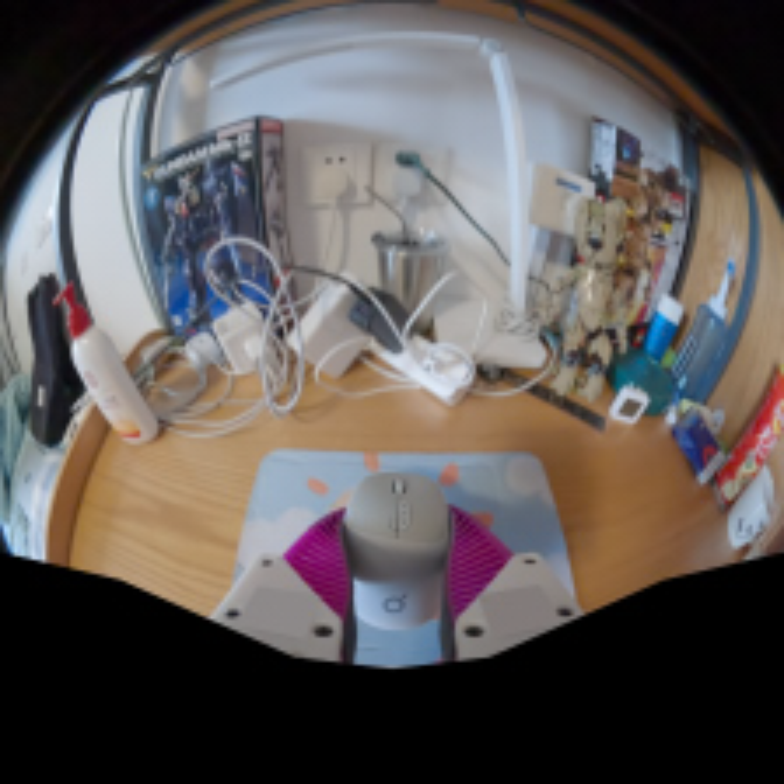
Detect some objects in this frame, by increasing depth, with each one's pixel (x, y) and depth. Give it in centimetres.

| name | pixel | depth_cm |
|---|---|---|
| light blue mouse pad | [509, 491] | 24.1 |
| Gundam model kit box | [204, 190] | 24.3 |
| beige robot figure | [600, 232] | 24.6 |
| black power adapter | [365, 313] | 27.8 |
| white cable | [211, 428] | 28.3 |
| white power strip | [449, 379] | 29.4 |
| metal cup | [407, 267] | 31.7 |
| white desk lamp | [498, 348] | 35.7 |
| white cable | [509, 320] | 37.9 |

